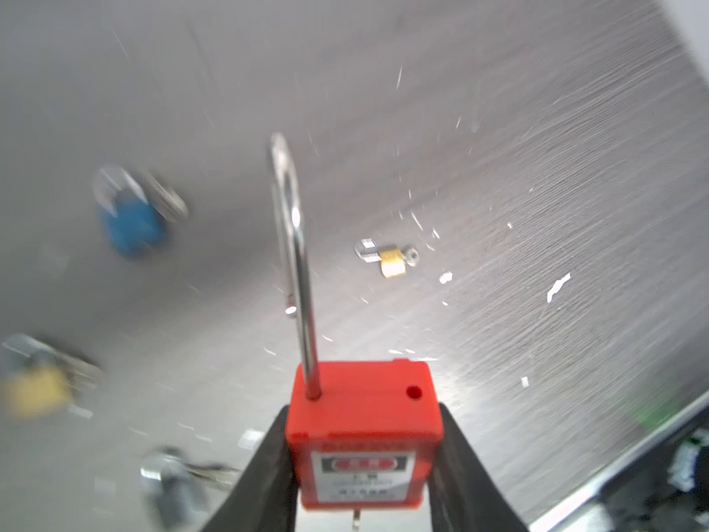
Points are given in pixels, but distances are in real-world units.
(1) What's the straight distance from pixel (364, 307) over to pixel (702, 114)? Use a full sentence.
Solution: The direct distance between pixel (364, 307) and pixel (702, 114) works out to 0.425 m.
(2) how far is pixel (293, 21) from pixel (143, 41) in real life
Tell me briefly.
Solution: The Euclidean distance from pixel (143, 41) to pixel (293, 21) measures 0.143 m.
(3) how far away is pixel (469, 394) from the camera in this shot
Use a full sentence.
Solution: Relative to the camera, pixel (469, 394) sits at a depth of 0.271 m.
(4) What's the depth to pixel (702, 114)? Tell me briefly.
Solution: Pixel (702, 114) sits 0.314 m from the camera.
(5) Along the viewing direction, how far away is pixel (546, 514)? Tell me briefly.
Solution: Pixel (546, 514) is at a depth of 0.266 m.
